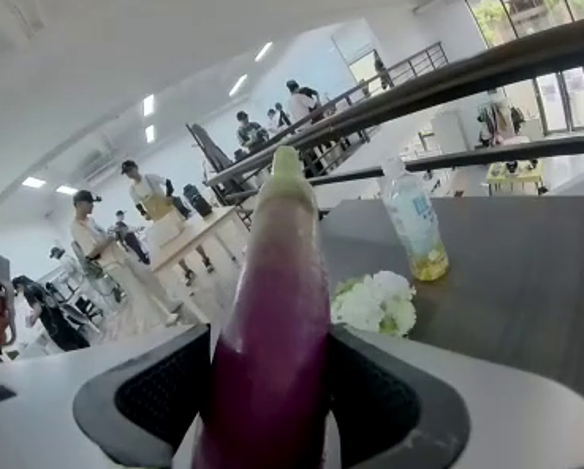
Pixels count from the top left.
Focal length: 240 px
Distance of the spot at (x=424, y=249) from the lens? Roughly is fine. 36 centimeters
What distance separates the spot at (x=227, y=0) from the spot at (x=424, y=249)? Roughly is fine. 365 centimeters
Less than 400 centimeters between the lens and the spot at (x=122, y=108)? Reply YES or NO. YES
